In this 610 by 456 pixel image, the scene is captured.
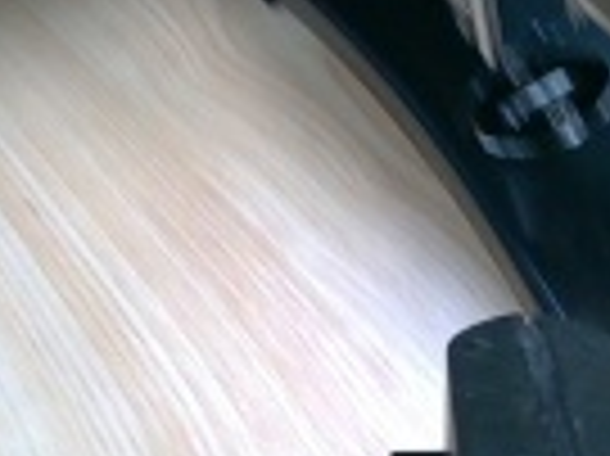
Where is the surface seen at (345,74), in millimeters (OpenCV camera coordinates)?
(10, -32, 216)

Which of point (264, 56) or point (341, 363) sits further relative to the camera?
point (264, 56)

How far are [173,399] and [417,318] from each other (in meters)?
0.044

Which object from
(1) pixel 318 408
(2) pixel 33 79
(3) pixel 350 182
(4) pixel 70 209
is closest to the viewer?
(1) pixel 318 408

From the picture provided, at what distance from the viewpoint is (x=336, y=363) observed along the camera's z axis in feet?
0.546

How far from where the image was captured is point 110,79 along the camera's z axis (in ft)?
0.792

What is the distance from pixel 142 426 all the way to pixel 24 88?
0.110 m

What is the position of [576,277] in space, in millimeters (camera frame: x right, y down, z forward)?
(42, 8, 149)

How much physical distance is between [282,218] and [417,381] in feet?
0.161

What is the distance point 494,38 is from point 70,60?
121mm

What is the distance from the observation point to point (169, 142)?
219mm

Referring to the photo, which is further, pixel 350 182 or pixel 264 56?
pixel 264 56

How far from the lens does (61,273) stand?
20.3cm

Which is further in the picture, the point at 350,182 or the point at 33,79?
the point at 33,79

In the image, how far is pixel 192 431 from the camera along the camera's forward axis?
16.7cm

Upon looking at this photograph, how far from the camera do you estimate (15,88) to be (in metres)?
0.250

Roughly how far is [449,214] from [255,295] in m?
0.038

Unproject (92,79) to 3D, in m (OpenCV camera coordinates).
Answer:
(-0.048, -0.034, 0.243)

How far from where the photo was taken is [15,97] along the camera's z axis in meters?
0.248

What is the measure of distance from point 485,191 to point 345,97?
55 mm

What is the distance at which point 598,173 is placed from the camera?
6.22 inches

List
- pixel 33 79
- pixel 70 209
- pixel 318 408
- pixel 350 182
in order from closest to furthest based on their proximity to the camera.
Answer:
pixel 318 408 < pixel 350 182 < pixel 70 209 < pixel 33 79

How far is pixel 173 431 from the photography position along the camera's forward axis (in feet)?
0.551
